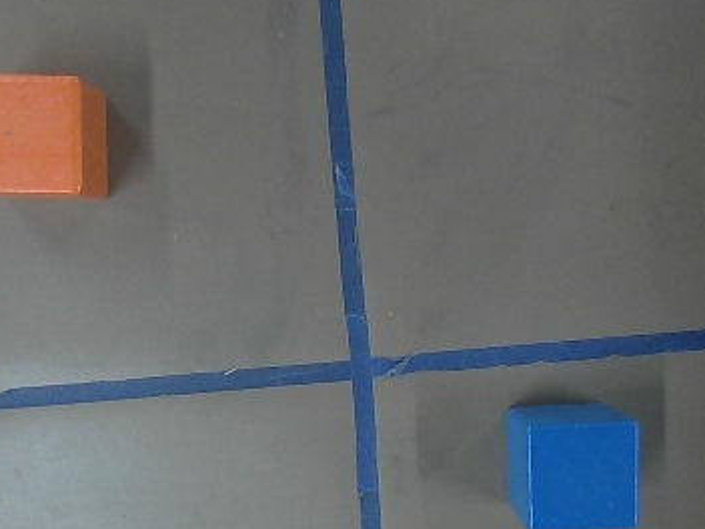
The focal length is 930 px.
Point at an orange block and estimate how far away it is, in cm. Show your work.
Position in the image: (35, 133)
Edge pixels: (37, 75), (37, 195)
Apparent size = 195 − 75 = 120 px
True size ≈ 4.9 cm
Depth = focal length × true size ÷ apparent size = 930 × 4.9 ÷ 120 = 38.0 cm
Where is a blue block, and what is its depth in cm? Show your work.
Position in the image: (573, 467)
Edge pixels: (507, 470), (639, 465)
Apparent size = √((639 − 507)² + (470 − 465)²) = 132 px
True size ≈ 6.1 cm
Depth = focal length × true size ÷ apparent size = 930 × 6.1 ÷ 132 = 43.0 cm
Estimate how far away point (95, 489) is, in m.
0.470
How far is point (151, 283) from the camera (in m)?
0.452
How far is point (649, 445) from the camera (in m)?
0.458
